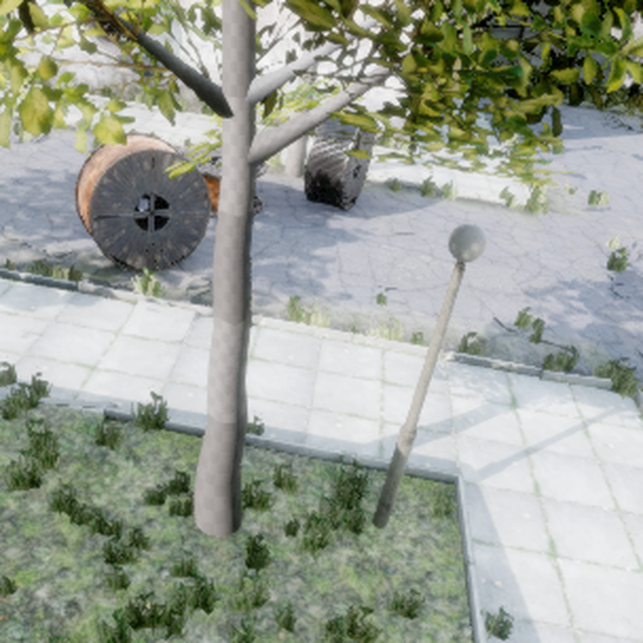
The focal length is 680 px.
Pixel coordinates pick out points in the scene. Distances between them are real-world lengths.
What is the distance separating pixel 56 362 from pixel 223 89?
5.55 metres

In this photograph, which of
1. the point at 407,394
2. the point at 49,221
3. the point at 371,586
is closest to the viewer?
the point at 371,586

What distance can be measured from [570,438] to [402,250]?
6.38 meters

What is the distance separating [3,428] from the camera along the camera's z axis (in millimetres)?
7747

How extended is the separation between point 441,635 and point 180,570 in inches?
102

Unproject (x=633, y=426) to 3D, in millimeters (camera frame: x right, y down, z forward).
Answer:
(4612, 1614, 10185)

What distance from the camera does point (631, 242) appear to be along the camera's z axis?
17.7 m

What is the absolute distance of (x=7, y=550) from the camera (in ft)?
20.3

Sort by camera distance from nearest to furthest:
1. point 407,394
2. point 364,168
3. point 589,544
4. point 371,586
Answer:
1. point 371,586
2. point 589,544
3. point 407,394
4. point 364,168

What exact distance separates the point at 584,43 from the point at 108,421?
592 centimetres

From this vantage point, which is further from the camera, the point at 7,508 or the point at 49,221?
the point at 49,221

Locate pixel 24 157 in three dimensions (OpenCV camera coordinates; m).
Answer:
(-6.93, -3.69, 16.14)

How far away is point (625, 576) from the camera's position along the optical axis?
7347 millimetres

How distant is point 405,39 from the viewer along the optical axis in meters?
20.9

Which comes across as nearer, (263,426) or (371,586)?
(371,586)

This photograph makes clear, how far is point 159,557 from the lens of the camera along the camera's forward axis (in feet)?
21.1

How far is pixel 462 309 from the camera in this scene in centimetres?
1277

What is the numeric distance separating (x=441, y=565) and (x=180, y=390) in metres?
4.14

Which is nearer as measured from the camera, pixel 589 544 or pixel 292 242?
pixel 589 544

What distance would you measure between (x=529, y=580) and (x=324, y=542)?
88.8 inches

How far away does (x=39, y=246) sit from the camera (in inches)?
476

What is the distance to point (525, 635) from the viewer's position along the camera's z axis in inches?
251

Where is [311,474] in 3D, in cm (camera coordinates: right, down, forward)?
(-12, 187, 796)
